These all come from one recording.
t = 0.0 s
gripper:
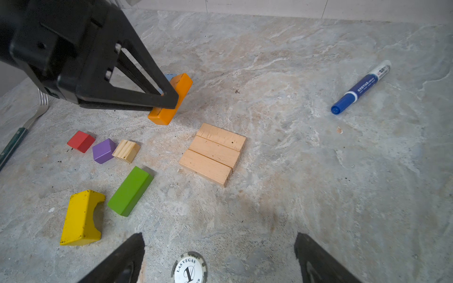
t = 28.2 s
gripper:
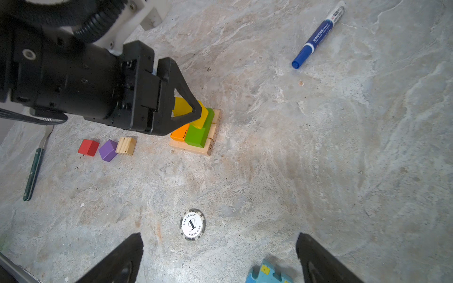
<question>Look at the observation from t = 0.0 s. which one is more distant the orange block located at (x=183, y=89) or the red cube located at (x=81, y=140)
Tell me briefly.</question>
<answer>The red cube is the farther one.</answer>
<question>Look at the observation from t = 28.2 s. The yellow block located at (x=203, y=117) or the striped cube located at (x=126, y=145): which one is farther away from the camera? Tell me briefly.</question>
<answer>That would be the striped cube.</answer>
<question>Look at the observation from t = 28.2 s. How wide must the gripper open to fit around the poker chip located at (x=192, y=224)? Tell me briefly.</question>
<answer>roughly 3.7 cm</answer>
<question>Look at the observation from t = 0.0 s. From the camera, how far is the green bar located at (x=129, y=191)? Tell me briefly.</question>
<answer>About 22.1 cm.</answer>
